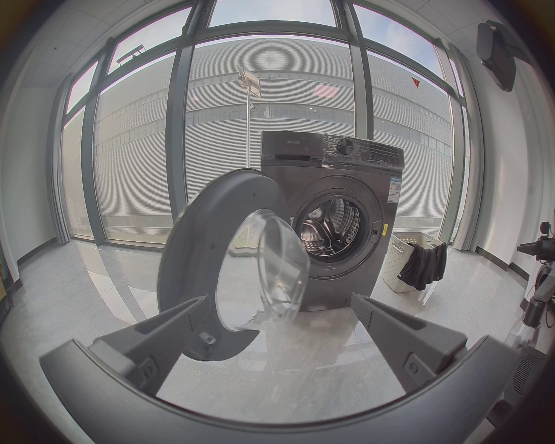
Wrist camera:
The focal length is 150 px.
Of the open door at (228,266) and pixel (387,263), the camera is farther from pixel (387,263).
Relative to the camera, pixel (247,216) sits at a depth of 26.9 cm.
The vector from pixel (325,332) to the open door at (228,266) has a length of 65.5 cm.
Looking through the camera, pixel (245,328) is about 26.8 cm away.
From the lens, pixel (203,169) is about 111.5 cm away.
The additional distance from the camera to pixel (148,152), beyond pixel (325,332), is 42.6 cm.
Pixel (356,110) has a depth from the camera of 94.4 cm.
